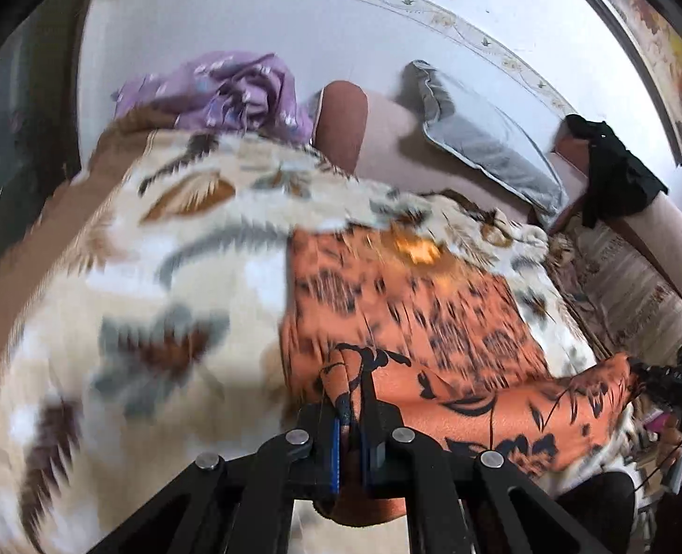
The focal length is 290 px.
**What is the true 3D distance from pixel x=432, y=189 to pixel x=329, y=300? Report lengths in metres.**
0.522 m

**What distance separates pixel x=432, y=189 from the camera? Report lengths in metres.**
0.711 m

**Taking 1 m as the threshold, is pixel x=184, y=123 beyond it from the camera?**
No

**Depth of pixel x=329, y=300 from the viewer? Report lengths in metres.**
0.336 m

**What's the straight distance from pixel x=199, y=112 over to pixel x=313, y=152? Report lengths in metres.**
0.273 m

